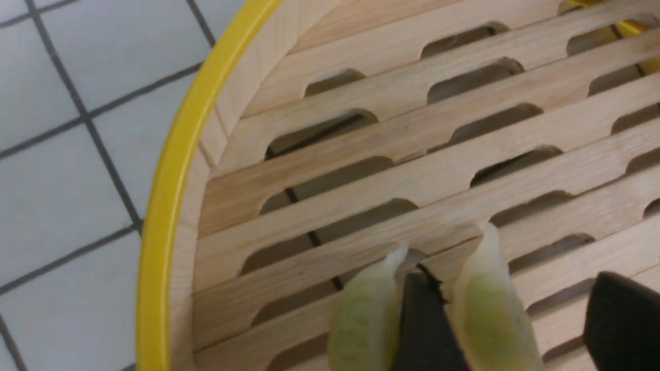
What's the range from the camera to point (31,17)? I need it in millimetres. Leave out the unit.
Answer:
166
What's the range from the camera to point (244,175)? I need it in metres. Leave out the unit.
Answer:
0.136
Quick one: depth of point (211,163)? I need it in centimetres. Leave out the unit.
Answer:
13.3
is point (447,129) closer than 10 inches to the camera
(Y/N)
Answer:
Y.
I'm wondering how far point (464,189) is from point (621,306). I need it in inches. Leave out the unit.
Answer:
2.1
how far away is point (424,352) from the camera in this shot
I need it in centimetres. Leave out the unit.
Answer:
8.5
